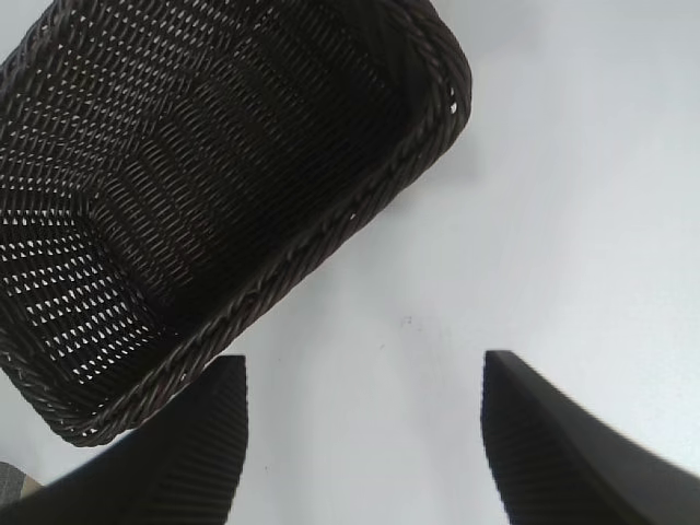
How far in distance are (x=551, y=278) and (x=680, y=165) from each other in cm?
8.9

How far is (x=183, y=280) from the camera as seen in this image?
37.3 centimetres

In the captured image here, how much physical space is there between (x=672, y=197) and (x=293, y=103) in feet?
0.728

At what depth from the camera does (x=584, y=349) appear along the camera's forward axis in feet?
1.028

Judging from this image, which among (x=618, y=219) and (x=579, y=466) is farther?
(x=618, y=219)

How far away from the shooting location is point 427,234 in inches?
13.29

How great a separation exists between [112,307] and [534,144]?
0.275 m

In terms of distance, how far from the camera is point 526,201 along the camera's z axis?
323 millimetres

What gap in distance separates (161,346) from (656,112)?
31.7cm

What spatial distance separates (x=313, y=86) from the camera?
0.346 metres

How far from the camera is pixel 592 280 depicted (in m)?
0.313

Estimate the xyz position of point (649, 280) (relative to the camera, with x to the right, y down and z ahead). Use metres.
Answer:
(0.160, 0.016, 0.306)

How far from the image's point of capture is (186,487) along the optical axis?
0.087 metres

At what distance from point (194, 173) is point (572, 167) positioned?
0.771 ft

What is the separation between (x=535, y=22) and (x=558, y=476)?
0.992ft

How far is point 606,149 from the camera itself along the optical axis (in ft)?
1.027

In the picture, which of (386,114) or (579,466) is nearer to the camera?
(579,466)

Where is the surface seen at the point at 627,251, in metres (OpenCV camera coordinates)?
(0.149, 0.000, 0.309)

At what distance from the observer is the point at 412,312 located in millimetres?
338

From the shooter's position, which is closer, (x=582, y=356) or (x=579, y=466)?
(x=579, y=466)

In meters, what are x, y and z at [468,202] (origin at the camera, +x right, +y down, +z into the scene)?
(0.068, -0.028, 0.331)
